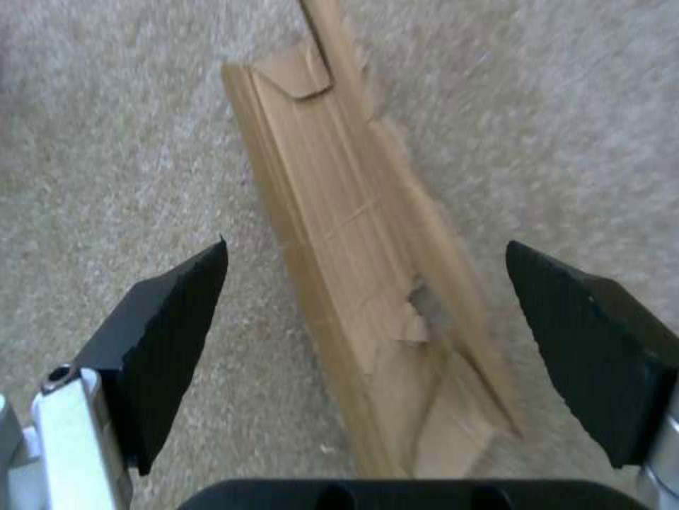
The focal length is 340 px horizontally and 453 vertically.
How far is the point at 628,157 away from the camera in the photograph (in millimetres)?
182

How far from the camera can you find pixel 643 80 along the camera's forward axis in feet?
0.63

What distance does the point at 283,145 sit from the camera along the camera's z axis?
18.9 centimetres

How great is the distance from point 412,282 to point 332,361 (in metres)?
0.05

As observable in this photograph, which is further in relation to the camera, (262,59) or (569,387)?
(262,59)

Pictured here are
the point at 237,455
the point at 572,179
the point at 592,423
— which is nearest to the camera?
the point at 592,423

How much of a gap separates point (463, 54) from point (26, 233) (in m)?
0.25

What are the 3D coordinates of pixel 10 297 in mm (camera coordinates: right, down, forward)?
(-169, 17, 174)

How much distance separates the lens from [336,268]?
0.17 m

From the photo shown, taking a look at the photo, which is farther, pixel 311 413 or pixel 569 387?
pixel 311 413

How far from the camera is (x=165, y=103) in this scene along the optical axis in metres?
0.20

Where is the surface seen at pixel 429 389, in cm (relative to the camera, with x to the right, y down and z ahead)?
(4.1, 4.7, 15.8)

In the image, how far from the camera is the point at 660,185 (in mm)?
177

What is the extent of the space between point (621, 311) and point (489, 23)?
17.2 cm

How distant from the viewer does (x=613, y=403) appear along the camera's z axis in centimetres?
7.6

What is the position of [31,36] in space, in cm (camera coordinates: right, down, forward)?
(-19.4, -10.2, 21.3)

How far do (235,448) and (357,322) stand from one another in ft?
0.23

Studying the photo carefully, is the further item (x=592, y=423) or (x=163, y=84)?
(x=163, y=84)

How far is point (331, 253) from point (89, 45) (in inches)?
7.21

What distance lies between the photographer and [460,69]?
0.20 metres

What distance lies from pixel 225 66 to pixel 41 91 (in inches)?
4.36

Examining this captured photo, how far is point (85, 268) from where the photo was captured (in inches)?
6.92

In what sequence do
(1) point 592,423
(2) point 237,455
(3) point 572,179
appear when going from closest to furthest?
(1) point 592,423, (2) point 237,455, (3) point 572,179
